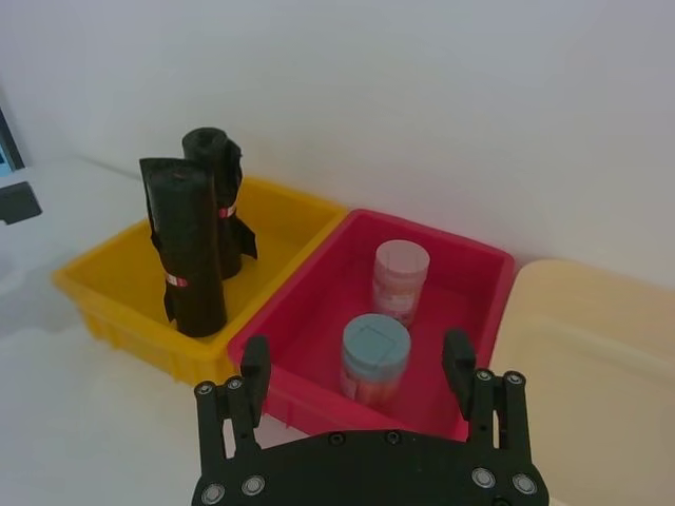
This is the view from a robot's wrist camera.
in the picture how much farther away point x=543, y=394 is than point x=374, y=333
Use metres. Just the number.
0.067
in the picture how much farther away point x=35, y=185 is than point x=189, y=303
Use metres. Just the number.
0.214
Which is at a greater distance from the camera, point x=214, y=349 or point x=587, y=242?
point x=587, y=242
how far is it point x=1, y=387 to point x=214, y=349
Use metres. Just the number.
0.206
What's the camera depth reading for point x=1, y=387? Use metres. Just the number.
0.350
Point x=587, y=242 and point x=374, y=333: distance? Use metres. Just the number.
0.242
